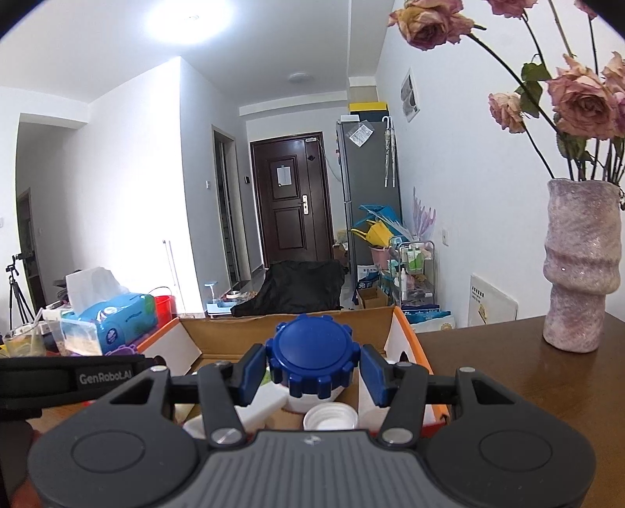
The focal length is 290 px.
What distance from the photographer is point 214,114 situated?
2982mm

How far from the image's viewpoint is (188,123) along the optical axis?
93.83 inches

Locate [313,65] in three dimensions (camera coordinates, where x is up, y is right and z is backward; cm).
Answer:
(259.5, -0.8, -278.9)

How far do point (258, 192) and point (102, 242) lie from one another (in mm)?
2579

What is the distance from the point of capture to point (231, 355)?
1.359 ft

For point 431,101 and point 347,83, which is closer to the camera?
point 431,101

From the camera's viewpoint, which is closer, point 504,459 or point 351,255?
point 504,459

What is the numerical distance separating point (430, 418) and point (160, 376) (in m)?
0.170

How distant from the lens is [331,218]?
4.455 m

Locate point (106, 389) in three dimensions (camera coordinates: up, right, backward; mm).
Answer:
(-46, -90, -96)

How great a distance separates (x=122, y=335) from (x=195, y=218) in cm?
254.9

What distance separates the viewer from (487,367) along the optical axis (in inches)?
12.34

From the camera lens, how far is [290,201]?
4.452 meters

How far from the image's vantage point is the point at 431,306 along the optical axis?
177.2 cm

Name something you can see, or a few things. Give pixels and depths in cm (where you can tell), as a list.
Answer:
- pink textured vase [583,265]
- small white lid [329,417]: 20.2 cm
- blue notched cap [312,357]: 13.6 cm
- open box [407,333]: 30.2 cm

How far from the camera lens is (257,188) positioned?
174.54 inches

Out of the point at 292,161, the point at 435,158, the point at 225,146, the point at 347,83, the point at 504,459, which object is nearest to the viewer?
the point at 504,459

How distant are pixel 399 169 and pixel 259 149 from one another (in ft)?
8.524
